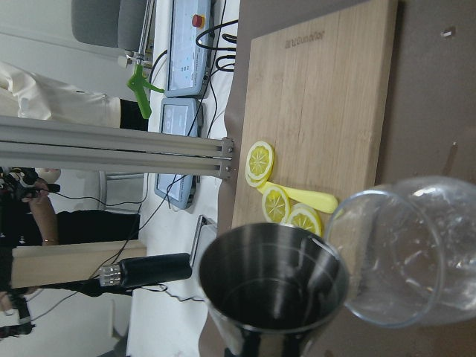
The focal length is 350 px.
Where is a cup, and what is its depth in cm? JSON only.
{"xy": [301, 290], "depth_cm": 17.7}
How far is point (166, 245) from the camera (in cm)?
107.4
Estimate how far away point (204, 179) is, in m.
0.896
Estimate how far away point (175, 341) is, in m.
0.999
